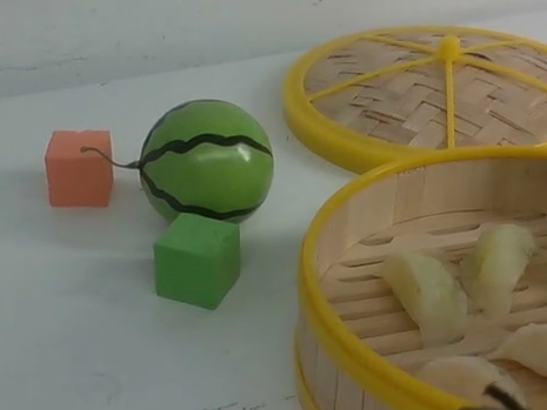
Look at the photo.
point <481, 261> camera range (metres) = 0.524
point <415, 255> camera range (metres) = 0.512
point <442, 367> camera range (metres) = 0.464
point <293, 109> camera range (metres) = 0.709
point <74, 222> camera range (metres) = 0.623
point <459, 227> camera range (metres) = 0.561
